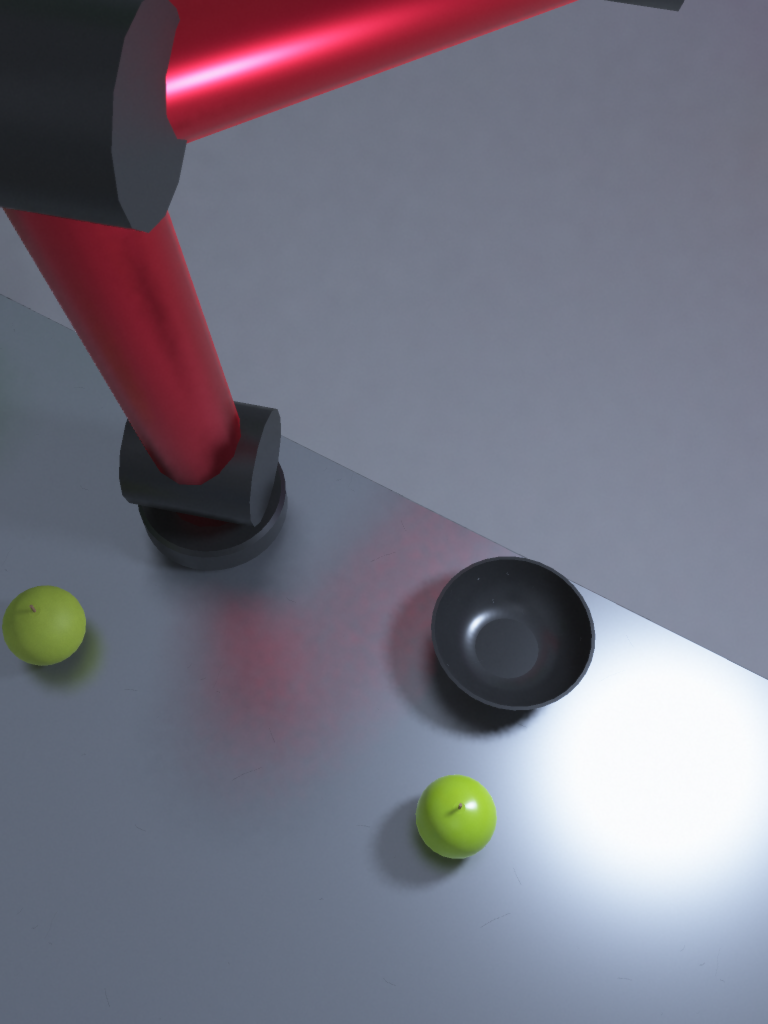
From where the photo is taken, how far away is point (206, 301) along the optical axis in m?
2.003

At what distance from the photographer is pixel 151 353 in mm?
630

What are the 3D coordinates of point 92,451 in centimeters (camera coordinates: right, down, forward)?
(-28.0, -5.8, 99.0)

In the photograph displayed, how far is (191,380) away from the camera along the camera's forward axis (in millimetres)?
686

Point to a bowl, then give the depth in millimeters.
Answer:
[513,633], 908 millimeters

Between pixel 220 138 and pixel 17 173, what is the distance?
1900 millimetres

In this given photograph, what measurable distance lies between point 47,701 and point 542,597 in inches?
17.11

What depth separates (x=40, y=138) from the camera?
1.403ft

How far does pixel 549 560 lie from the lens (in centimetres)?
175.7

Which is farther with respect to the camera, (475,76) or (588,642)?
(475,76)

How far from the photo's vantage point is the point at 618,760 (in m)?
0.861

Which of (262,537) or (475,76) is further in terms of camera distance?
(475,76)

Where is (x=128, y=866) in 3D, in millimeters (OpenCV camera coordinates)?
(-201, 279, 811)

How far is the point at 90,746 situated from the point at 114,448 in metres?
0.291

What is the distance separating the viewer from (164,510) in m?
0.922

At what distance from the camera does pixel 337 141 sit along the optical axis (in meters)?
2.220

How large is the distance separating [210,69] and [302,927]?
0.611 meters

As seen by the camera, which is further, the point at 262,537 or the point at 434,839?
the point at 262,537
